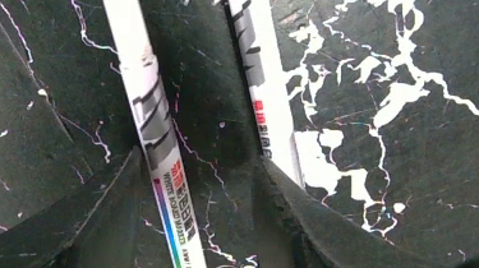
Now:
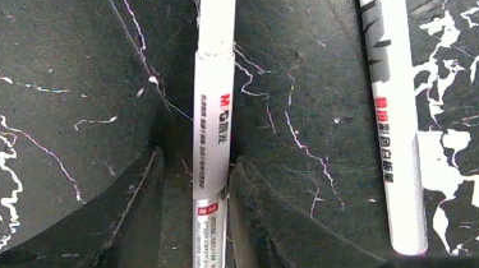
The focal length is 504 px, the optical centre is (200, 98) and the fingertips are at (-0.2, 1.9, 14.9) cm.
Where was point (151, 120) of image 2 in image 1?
[43, 133]
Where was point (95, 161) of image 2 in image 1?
out of view
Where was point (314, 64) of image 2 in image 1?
[197, 72]
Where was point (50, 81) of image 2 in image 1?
out of view
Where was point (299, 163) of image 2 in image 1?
[191, 168]
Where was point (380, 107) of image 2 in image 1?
[257, 110]
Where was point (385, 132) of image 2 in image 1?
[264, 133]
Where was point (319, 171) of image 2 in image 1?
[211, 175]
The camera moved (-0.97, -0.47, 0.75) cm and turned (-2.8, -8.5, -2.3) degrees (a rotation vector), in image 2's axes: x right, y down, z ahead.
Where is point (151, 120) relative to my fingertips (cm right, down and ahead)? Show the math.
Match in image 1: (43, 133)
Lens distortion: small
Corrected for the turn = (43, 133) rotated by (2.8, 8.5, 2.3) degrees = (121, 103)
Disparity in x = 121 - 151 = -30 px
Pixels from centre = 121 - 200 = -79 px
Depth = (focal length * move right - pixels from centre * move ahead) / disparity = (504 * (-0.97) - (-79) * 0.75) / (-30) = (-488.88 - (-59.25)) / (-30) = -429.63 / (-30) = 14.3 cm
Right of the camera = (x - centre x) * depth / focal length = (151 - 200) * 14.3 / 504 = -1.4 cm
Down from the camera = (y - centre y) * depth / focal length = (120 - 98) * 14.3 / 504 = 0.6 cm
From the fingertips = (right, down, depth) - fingertips = (-1.4, 0.6, 14.3) - (-0.2, 1.9, 14.9) = (-1.2, -1.3, -0.6) cm
Between the fingers? maybe
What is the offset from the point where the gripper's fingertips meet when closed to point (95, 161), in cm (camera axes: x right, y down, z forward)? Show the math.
Match in image 1: out of view, so can't triangulate
Estimated depth: about 15.0 cm
Right of the camera = (x - centre x) * depth / focal length = (95 - 200) * 15.0 / 504 = -3.1 cm
Down from the camera = (y - centre y) * depth / focal length = (161 - 98) * 15.0 / 504 = 1.9 cm
From the fingertips = (right, down, depth) - fingertips = (-3.1, 1.9, 15.0) - (-0.2, 1.9, 14.9) = (-2.9, 0.0, 0.1) cm
Between the fingers? maybe
